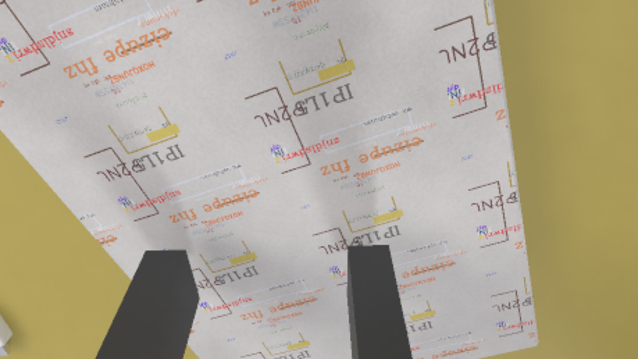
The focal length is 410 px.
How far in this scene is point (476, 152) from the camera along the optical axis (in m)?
0.120

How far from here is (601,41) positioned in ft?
0.417

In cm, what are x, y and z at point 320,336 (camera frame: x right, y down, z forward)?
(0.0, 6.2, 16.6)

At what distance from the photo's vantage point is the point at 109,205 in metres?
0.129

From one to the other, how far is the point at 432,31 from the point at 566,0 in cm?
5.1

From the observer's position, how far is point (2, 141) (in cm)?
14.3

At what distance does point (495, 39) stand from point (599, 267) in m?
0.133

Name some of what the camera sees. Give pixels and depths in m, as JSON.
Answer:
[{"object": "book", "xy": [256, 118], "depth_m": 0.113}]

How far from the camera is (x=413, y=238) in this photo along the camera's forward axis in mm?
138

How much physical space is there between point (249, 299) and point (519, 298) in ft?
0.329

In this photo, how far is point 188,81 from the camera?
107 mm

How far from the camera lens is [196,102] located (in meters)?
0.110

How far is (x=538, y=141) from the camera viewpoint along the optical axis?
0.146 metres

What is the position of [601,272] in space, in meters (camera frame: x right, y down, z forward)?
(0.124, 0.040, 0.183)

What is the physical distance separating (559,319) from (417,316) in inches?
3.46
